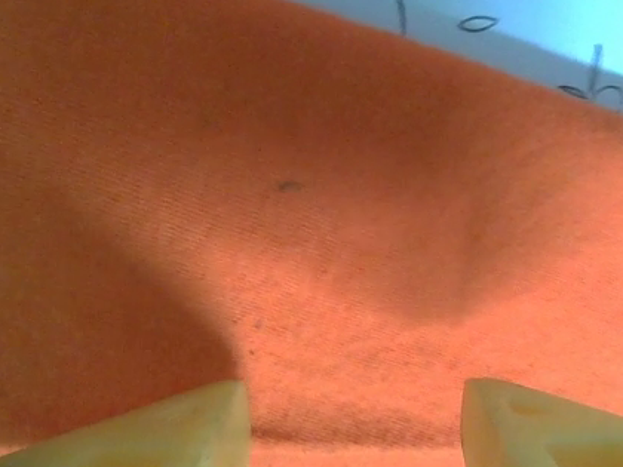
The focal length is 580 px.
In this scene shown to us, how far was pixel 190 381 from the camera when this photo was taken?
0.329 ft

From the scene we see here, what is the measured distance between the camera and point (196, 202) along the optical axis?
0.276 ft

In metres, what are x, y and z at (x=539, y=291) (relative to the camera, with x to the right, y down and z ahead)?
(0.044, 0.011, 0.109)

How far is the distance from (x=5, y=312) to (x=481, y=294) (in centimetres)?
7.8

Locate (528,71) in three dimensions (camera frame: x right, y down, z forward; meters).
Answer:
(0.034, -0.025, 0.086)

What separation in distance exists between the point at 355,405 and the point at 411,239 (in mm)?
37

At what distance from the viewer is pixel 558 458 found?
70 mm

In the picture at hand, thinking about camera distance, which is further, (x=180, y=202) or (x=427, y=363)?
(x=427, y=363)

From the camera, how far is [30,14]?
67mm

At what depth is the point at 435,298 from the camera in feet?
0.343

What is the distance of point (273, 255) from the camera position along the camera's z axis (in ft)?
0.300

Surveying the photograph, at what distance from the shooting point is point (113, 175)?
0.260 feet

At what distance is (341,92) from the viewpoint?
3.17 inches

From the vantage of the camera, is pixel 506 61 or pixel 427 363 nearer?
pixel 506 61

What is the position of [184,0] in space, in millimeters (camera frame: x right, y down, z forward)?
(-16, -29, 70)

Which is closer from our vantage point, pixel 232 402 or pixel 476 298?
pixel 232 402

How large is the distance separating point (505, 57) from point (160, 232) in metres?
0.057

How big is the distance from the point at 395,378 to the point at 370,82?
0.193ft

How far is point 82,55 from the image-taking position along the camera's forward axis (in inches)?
2.78

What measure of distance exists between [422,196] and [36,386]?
6.7 centimetres

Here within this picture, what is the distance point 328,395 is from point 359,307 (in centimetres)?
2.0
